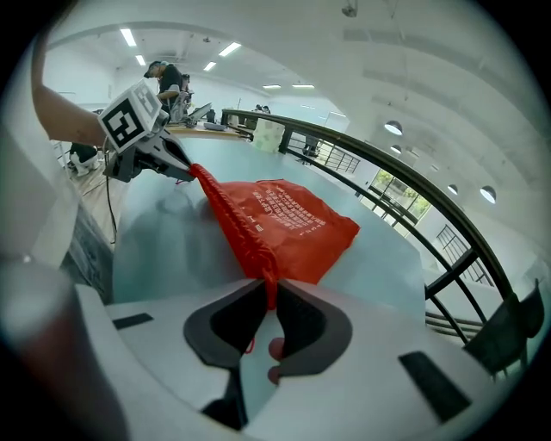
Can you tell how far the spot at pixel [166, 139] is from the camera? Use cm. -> 18.1
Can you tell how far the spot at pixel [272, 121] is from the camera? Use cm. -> 97.6
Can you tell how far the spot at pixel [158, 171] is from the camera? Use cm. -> 17.6
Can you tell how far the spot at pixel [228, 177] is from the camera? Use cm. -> 35.2
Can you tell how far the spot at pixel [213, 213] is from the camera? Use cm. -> 22.3
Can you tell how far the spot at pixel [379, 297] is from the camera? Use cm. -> 17.3
